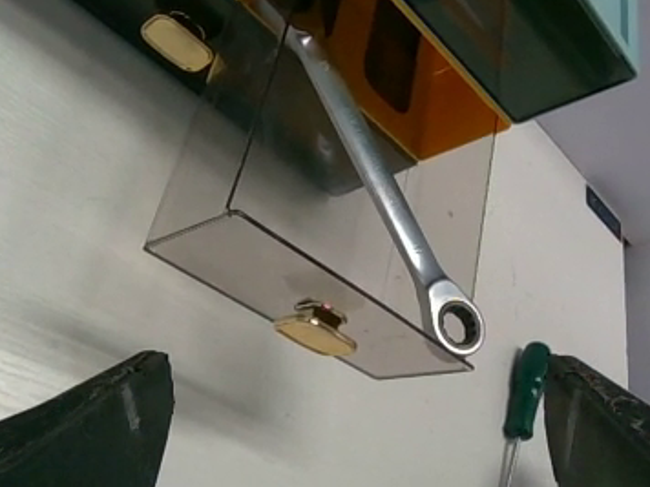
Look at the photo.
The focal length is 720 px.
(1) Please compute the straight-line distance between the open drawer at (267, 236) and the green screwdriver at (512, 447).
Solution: 0.437 metres.
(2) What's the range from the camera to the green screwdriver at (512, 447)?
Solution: 0.624 metres.
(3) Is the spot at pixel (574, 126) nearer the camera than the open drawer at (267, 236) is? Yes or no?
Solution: No.
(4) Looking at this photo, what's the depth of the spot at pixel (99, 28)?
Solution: 0.426 metres.
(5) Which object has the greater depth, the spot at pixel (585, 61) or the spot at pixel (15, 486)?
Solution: The spot at pixel (585, 61).
